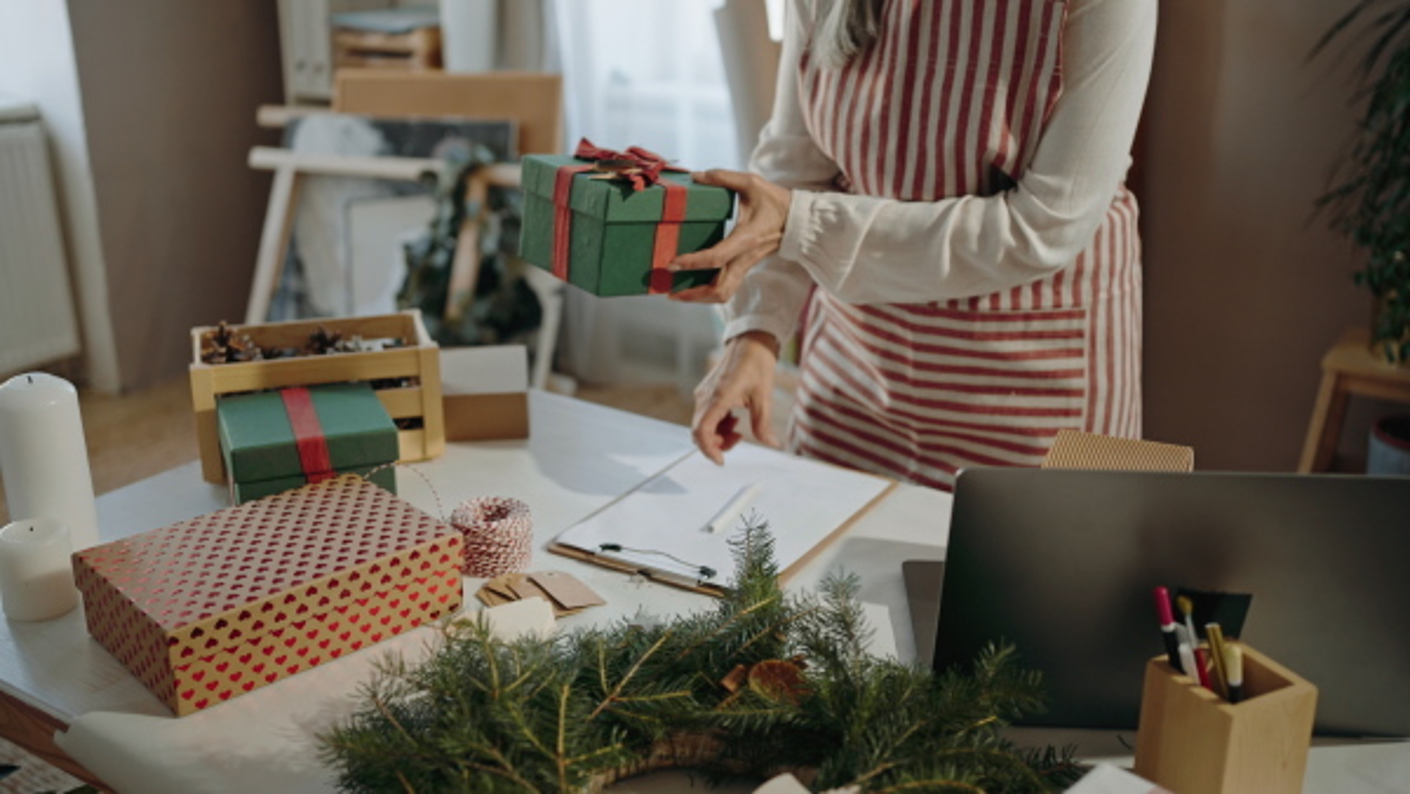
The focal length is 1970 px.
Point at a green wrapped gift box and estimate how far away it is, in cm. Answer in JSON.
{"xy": [616, 226], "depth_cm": 157.9}
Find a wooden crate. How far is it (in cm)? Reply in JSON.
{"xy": [330, 369], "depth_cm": 176.1}
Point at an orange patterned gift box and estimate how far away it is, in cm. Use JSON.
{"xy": [266, 590], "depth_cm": 142.6}
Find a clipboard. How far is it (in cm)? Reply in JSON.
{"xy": [699, 496], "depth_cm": 172.5}
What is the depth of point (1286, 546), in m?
1.331
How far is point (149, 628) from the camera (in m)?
1.394
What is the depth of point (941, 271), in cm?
168.5
